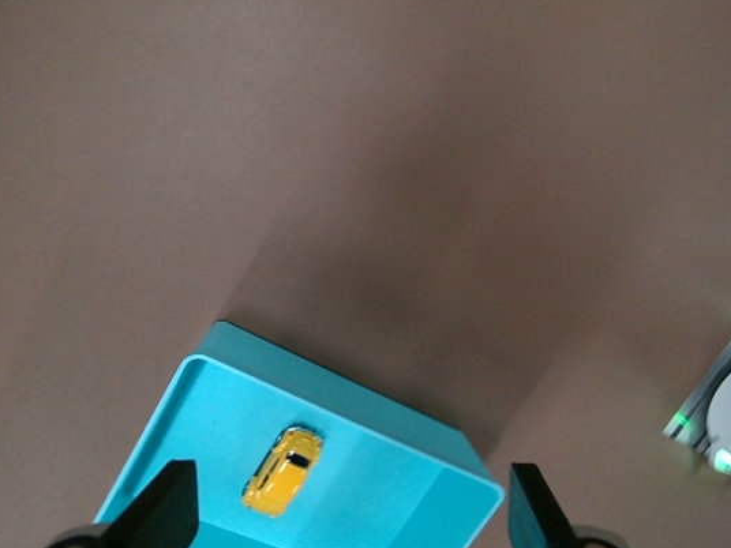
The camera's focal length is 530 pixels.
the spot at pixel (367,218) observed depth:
50.6 cm
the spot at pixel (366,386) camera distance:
55.8 cm
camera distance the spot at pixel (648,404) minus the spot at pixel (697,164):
8.2 cm
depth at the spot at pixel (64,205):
47.2 cm
